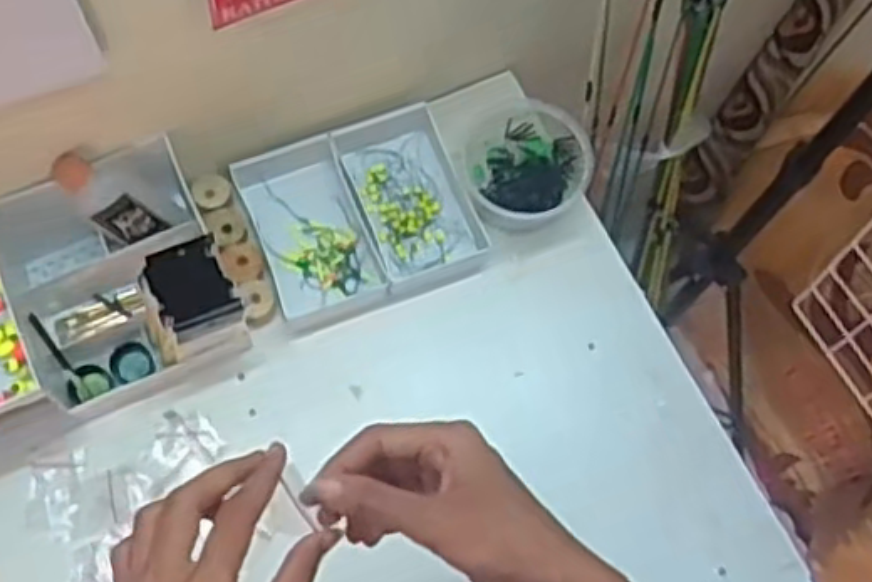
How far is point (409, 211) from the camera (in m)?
0.78
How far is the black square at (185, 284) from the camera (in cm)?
67.2
